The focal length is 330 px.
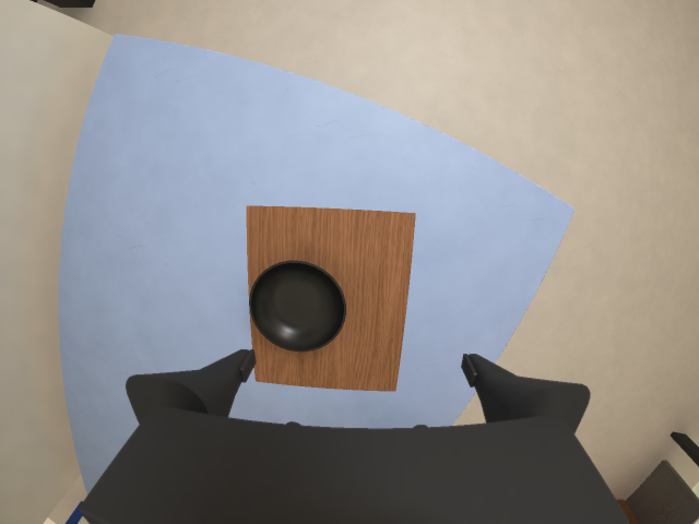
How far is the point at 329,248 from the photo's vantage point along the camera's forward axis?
0.418 meters

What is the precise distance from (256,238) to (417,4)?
0.953 metres

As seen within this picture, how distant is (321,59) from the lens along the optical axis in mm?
893

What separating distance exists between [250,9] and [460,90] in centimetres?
73.2

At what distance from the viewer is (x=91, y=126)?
37.8cm

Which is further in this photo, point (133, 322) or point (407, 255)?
point (133, 322)

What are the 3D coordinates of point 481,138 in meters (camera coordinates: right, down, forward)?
(0.410, -0.386, 0.940)

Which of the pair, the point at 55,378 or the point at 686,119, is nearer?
the point at 55,378

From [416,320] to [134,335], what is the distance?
0.446 m

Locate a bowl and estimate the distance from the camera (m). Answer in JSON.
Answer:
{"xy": [297, 306], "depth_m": 0.435}

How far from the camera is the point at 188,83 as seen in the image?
0.365 metres

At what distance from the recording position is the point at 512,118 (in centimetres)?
91.7

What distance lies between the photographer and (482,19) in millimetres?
832

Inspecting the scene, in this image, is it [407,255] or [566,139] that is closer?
[407,255]

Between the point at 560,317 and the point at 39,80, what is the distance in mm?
1576

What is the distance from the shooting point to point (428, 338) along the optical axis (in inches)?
17.59

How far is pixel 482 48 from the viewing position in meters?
0.861

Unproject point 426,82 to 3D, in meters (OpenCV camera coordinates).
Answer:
(0.235, -0.548, 0.903)
